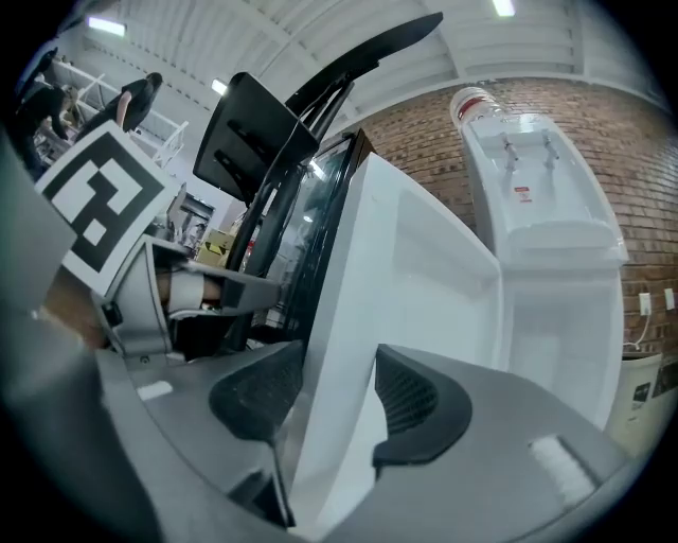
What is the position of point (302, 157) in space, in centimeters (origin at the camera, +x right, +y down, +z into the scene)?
(-8.9, -27.5, 34.5)

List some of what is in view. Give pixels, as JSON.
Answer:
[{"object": "door", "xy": [424, 265]}]

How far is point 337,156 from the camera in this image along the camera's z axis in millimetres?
593

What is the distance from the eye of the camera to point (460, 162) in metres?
0.651

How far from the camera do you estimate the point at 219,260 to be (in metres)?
0.785

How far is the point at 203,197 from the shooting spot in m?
3.680

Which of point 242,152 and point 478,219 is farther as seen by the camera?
point 478,219

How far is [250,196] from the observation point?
0.495 metres

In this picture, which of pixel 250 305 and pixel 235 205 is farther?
pixel 235 205

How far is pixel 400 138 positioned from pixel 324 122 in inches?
34.91

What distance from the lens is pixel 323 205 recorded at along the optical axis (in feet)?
1.637

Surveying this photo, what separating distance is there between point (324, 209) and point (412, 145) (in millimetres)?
967

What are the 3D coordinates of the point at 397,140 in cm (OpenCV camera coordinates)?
(46.3, -99.6, 100.8)

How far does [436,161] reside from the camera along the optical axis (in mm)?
745

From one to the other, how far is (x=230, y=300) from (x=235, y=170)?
525mm

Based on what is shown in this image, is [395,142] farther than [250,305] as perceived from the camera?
Yes

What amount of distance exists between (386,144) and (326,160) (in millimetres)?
800

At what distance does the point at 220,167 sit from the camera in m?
0.398
